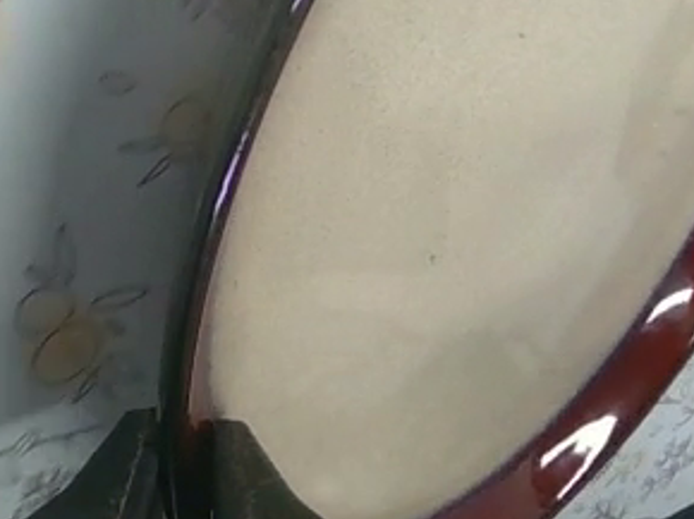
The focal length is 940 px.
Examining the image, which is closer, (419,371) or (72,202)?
(72,202)

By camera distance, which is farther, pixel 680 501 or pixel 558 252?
pixel 680 501

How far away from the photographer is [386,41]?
15.0cm

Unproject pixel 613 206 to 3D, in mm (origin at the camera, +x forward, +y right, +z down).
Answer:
(224, 59, -11)

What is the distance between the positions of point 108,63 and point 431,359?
0.10 meters

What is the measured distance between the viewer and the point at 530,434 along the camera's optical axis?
24.5 centimetres

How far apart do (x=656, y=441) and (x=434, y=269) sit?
0.20 metres

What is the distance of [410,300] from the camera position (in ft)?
0.60

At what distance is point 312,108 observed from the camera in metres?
0.14

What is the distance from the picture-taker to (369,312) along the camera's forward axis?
0.578ft

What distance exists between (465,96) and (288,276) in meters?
0.04

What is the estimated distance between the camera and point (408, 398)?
19.9 cm

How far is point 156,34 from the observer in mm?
135

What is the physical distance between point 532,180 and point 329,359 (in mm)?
57

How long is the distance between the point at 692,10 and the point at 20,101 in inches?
5.66

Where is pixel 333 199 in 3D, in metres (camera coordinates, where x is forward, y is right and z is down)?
(0.156, -0.003, -0.010)

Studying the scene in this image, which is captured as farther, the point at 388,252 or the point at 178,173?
the point at 388,252

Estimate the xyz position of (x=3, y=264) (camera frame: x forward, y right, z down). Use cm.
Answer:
(13.3, -5.0, 0.1)

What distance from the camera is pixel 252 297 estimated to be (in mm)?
151

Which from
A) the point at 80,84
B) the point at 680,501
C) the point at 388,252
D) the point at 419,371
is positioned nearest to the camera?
the point at 80,84

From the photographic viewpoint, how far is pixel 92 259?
14.4 centimetres

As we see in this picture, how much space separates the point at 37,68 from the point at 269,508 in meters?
0.07

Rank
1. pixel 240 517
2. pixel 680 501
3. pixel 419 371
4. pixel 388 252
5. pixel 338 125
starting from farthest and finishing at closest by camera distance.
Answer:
1. pixel 680 501
2. pixel 419 371
3. pixel 388 252
4. pixel 338 125
5. pixel 240 517
